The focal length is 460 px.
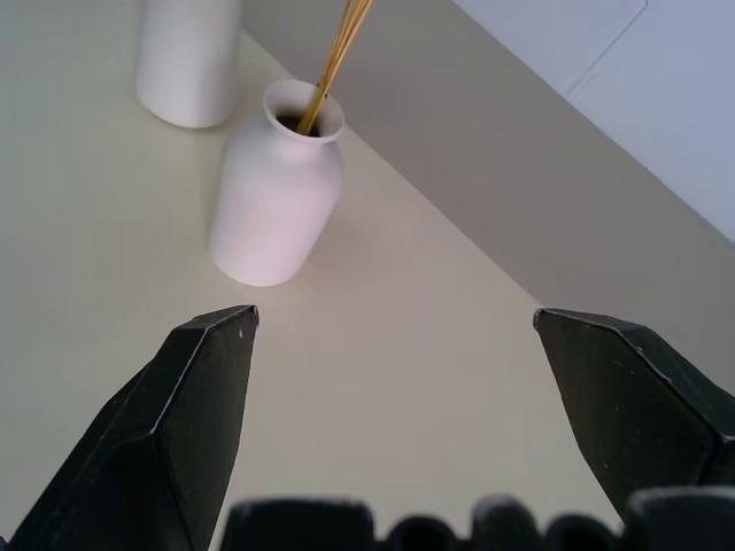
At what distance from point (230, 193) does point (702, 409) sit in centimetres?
26.6

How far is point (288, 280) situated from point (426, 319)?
12.6 centimetres

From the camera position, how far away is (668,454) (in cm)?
6.5

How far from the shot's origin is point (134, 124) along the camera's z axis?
1.232 feet

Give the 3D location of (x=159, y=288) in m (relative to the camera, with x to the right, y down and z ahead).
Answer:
(-0.141, 0.011, 0.315)

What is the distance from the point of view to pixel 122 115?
0.375 metres

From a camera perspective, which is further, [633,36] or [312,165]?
[633,36]

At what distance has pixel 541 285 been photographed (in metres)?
0.488

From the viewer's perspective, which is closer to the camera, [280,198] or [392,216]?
[280,198]

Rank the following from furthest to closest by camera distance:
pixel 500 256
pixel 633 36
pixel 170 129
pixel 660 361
pixel 633 36
pixel 500 256
pixel 170 129
pixel 660 361

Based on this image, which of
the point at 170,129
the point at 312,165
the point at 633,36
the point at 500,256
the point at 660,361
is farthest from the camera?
the point at 633,36

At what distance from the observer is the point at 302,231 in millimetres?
287

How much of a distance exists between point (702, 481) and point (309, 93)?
0.253 m

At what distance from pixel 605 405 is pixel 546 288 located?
1.440 ft

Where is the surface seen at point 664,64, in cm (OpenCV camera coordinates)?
(40.8, -28.1, 60.3)

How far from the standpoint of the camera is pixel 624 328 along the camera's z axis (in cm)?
7.6

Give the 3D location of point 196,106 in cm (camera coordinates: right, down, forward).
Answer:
(-13.6, -13.8, 37.2)

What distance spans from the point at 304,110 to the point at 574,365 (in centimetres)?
22.4

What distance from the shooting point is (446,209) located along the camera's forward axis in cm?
48.5

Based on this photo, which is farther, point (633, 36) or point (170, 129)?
point (633, 36)

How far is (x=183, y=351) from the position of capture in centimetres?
7.1

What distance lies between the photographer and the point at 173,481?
0.204 ft
